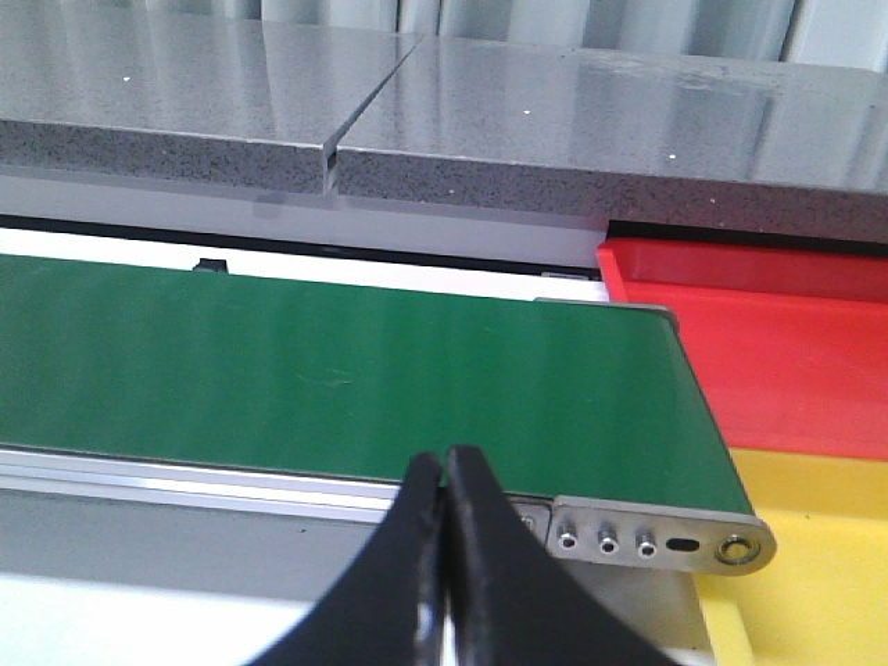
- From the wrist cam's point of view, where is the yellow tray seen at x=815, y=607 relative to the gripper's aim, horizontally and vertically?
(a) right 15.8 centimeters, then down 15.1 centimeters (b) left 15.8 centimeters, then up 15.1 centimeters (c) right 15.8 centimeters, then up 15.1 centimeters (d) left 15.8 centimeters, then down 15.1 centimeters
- a
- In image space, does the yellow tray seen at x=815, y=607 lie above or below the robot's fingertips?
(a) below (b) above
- a
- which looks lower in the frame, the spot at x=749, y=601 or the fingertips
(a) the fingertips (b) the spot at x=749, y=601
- b
